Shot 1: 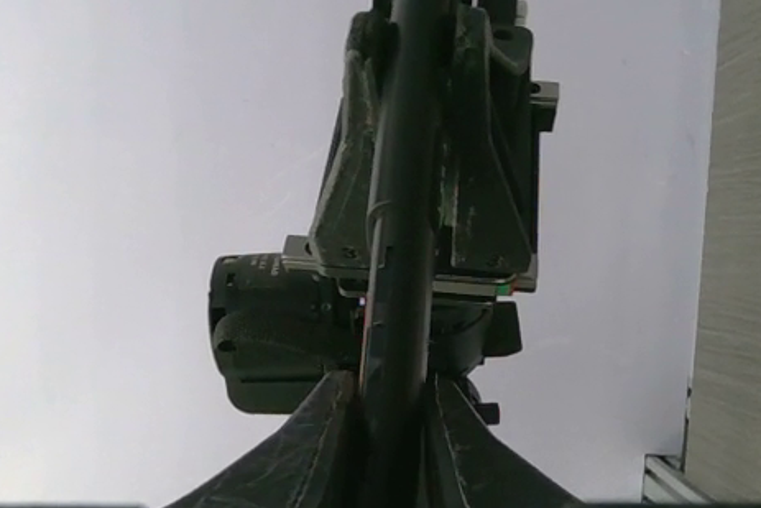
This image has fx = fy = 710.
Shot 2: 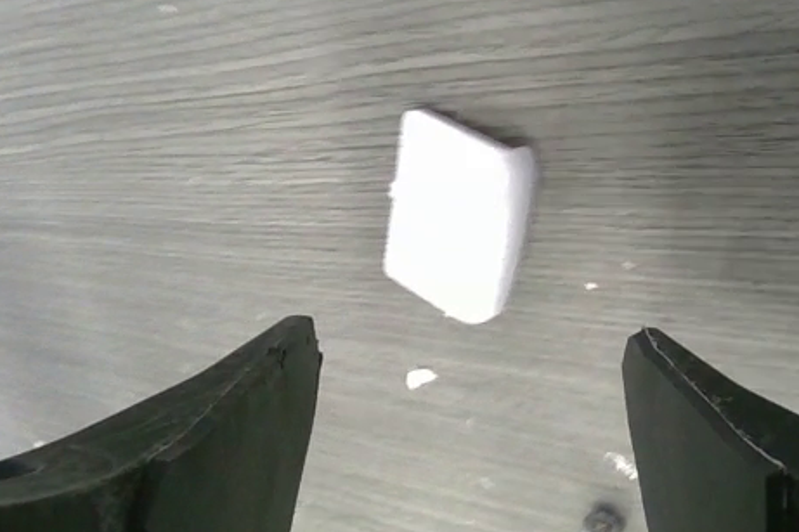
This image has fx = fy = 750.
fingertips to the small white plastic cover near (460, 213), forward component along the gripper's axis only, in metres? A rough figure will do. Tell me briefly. 0.04 m along the approach axis.
